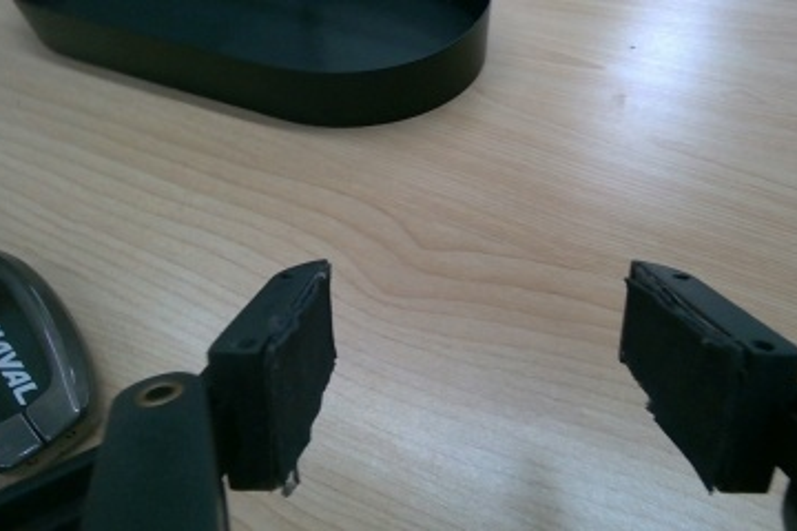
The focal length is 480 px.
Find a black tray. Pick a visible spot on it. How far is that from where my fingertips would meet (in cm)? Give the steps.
Where the fingertips would meet: at (475, 293), depth ~ 11.2 cm
Black tray: at (244, 60), depth ~ 22.1 cm
Ahead = object depth - fingertip depth = 22.1 - 11.2 = 10.9 cm
Right of the fingertips ~ -9.8 cm
Down from the fingertips ~ -10.1 cm
Straight-line distance = sqrt(ahead**2 + right**2 + down**2) = sqrt(10.9**2 + (-9.8)**2 + (-10.1)**2) = 17.8 cm
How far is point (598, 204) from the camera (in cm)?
20.5
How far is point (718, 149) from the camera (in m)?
0.228
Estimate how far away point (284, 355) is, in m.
0.072
